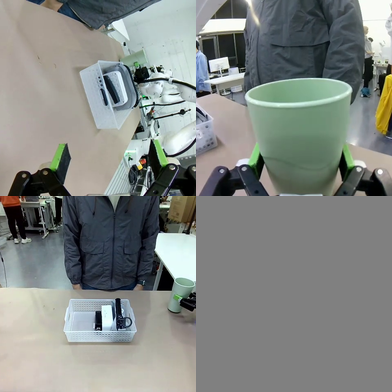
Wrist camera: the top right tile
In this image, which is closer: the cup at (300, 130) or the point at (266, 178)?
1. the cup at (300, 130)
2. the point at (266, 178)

1

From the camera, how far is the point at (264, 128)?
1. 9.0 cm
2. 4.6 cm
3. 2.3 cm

1

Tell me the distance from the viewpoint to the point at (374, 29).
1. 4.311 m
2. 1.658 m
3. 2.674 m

1

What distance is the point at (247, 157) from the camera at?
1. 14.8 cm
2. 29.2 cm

2

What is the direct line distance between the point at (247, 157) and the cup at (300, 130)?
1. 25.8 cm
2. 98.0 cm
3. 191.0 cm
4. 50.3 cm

1

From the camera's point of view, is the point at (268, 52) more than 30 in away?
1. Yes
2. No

2

